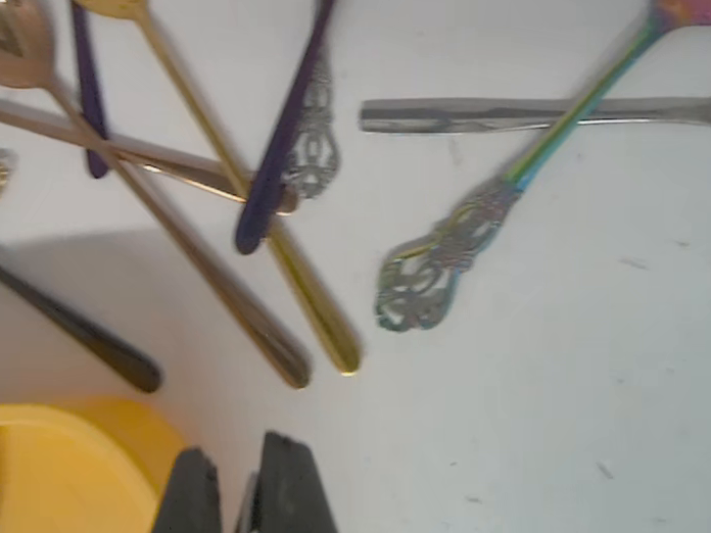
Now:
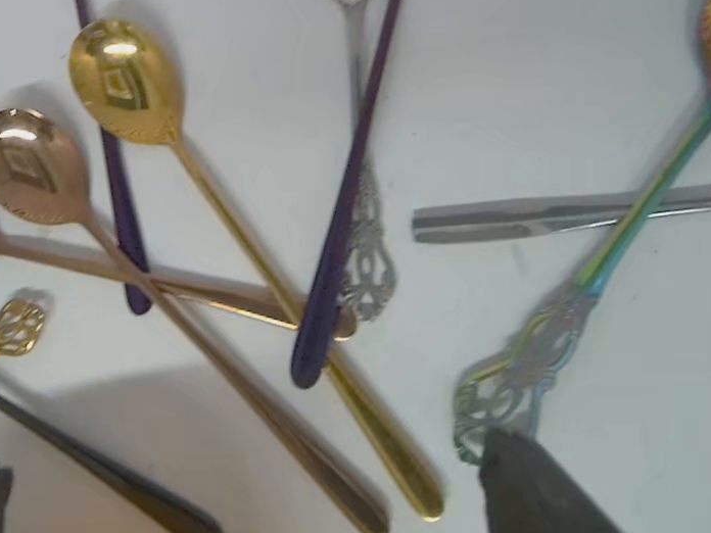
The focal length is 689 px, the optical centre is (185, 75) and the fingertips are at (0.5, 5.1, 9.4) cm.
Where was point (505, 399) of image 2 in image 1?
[425, 277]
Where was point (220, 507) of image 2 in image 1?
[160, 353]
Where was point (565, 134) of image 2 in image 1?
[513, 40]
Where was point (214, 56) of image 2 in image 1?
out of view
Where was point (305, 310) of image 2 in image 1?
[253, 186]
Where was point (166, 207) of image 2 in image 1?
[128, 79]
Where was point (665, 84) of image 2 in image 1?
out of view
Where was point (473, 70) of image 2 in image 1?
out of view
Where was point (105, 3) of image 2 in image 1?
out of view
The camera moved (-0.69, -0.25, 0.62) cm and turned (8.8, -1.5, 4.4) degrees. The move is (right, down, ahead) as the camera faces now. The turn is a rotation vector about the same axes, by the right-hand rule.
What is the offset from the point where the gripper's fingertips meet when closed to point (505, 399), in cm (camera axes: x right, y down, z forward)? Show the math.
In image 1: (425, 277)
Lens distortion: small, but non-square pixels can throw off triangulation
Depth by eye ≈ 22.5 cm
Right of the camera ≈ 10.4 cm
Down from the camera ≈ 9.9 cm
Offset = (right, down, depth) − fingertips = (10.4, 9.9, 22.5) − (0.5, 5.1, 9.4) = (9.9, 4.8, 13.1) cm
Between the fingers? no
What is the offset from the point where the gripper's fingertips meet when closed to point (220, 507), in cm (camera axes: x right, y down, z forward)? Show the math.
In image 1: (160, 353)
Lens distortion: small, but non-square pixels can throw off triangulation
Depth by eye ≈ 24.2 cm
Right of the camera ≈ 1.1 cm
Down from the camera ≈ 14.2 cm
Offset = (right, down, depth) − fingertips = (1.1, 14.2, 24.2) − (0.5, 5.1, 9.4) = (0.6, 9.1, 14.8) cm
Between the fingers? no
